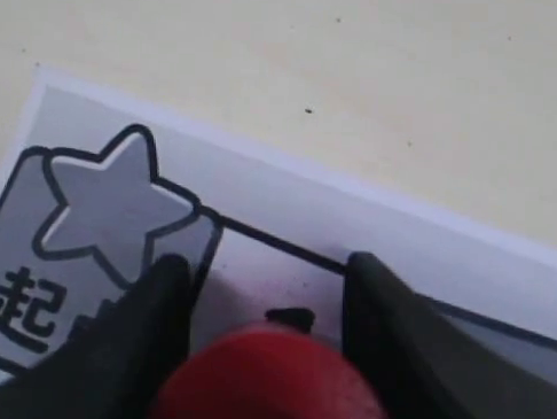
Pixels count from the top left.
The distance between the lens and pixel column 319, row 83 is 139 millimetres.
The distance between the lens and pixel column 393, row 390 is 89 millimetres.
The distance between the lens and pixel column 556, row 411 is 65 millimetres.
The distance between the lens and pixel column 70, row 357 is 76 millimetres.
The distance between the lens and pixel column 173, row 192 is 135 millimetres.
